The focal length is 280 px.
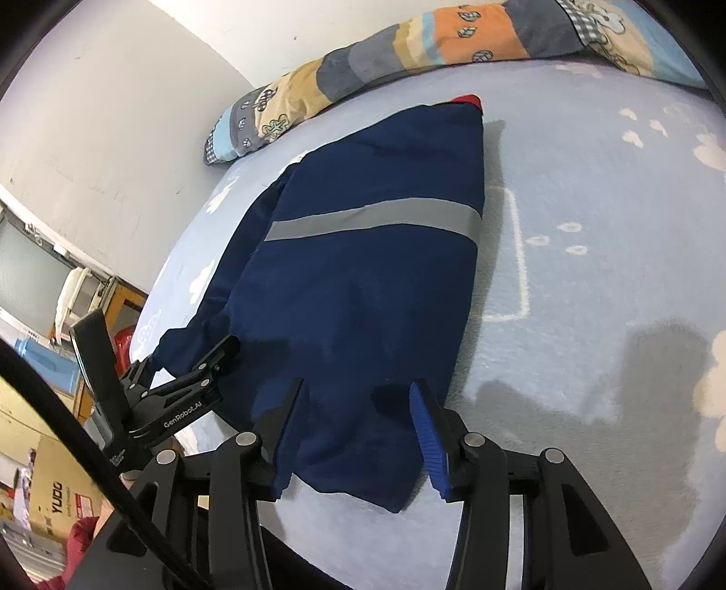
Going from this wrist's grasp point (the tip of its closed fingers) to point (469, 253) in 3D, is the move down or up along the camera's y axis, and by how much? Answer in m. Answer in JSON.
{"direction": "up", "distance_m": 0.075}

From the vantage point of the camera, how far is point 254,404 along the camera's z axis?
201mm

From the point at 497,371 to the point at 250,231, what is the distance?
291 mm

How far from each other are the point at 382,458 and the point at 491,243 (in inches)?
6.65

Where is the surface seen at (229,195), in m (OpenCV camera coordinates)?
(-0.373, -0.336, 0.691)

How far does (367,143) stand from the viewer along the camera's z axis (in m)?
0.24

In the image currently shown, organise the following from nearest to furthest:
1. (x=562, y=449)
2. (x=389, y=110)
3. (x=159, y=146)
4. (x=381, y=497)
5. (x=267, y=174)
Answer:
(x=562, y=449) → (x=381, y=497) → (x=389, y=110) → (x=267, y=174) → (x=159, y=146)

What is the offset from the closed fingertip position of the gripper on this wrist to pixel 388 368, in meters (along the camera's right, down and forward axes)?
(0.015, -0.005, 0.027)

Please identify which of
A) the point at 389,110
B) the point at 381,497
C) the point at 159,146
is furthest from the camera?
the point at 159,146

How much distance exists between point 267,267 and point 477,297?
18.9 cm

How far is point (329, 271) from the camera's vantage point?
205 mm

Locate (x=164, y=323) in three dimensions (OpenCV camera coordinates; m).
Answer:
(-0.452, 0.023, 0.538)

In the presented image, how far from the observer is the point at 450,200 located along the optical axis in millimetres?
179

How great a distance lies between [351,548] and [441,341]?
0.16 metres

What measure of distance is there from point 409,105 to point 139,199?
3.064ft

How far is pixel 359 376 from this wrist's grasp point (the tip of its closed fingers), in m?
0.03

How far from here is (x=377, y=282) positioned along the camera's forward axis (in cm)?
17.7

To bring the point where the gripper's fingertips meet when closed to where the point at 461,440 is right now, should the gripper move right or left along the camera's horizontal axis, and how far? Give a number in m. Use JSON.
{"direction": "right", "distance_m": 0.030}

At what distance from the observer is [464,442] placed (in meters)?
0.07

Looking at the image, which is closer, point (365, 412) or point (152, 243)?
point (365, 412)

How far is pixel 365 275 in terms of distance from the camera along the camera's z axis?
184 mm

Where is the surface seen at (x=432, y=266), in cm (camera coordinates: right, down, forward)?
(4.5, -2.9, 16.6)

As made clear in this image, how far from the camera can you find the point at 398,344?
0.523ft

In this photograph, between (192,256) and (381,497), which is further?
(192,256)

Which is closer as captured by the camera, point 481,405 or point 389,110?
point 481,405

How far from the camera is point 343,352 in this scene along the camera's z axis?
0.560ft

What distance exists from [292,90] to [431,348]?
2.556ft
